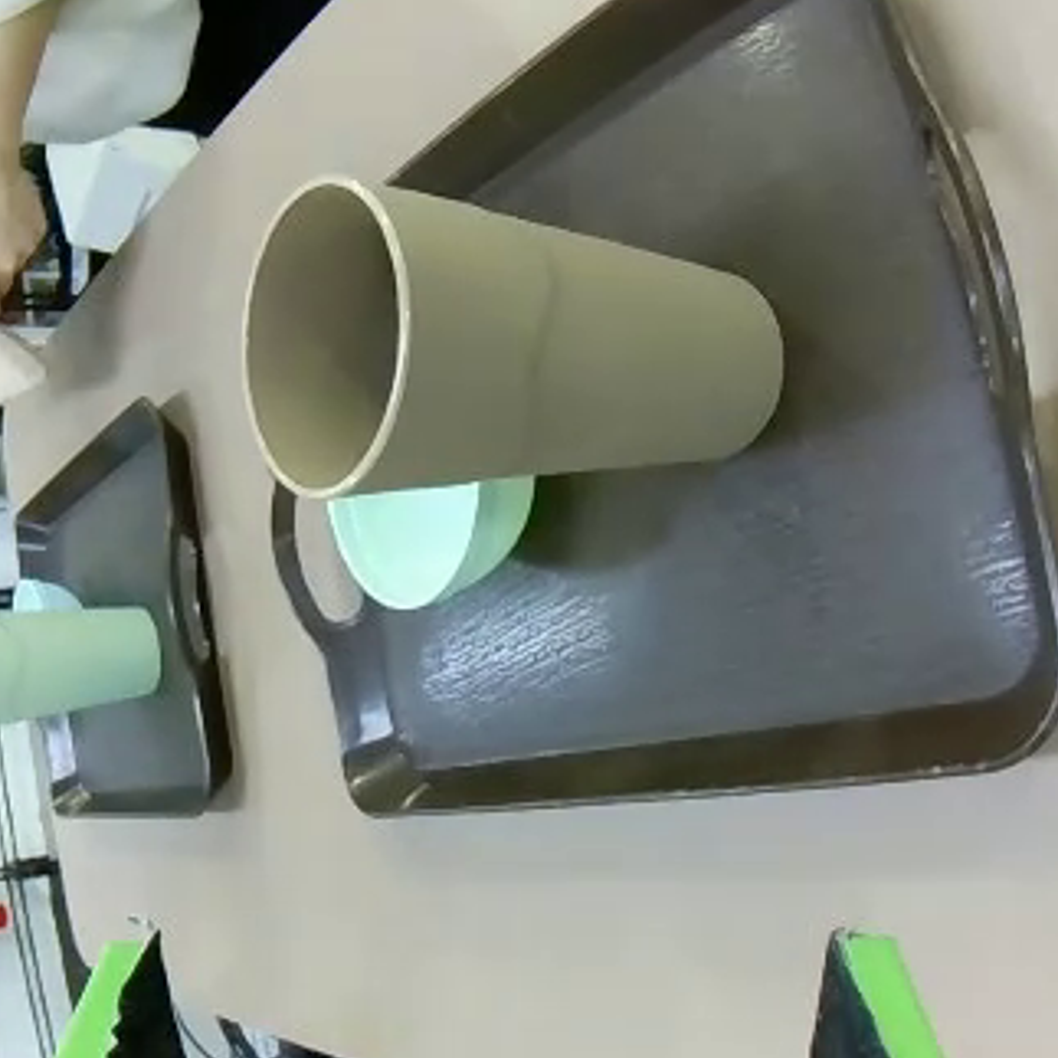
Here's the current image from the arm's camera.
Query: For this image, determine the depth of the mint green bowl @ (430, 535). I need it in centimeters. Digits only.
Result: 46.2
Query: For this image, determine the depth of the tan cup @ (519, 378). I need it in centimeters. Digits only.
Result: 30.0
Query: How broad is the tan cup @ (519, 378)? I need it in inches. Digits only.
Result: 2.8
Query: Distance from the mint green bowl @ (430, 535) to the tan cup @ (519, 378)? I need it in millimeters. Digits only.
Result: 167
